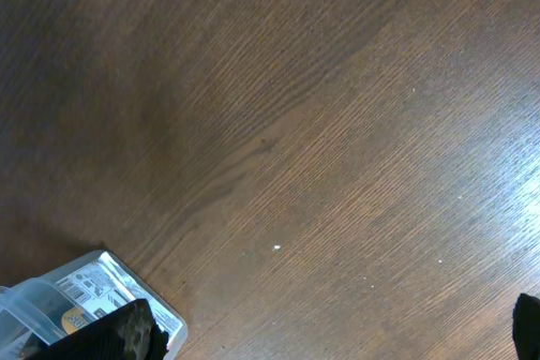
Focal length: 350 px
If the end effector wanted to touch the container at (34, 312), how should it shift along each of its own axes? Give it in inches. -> 7 inches to the left, 3 inches down and 4 inches forward.
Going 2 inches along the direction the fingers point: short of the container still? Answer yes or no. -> Yes.
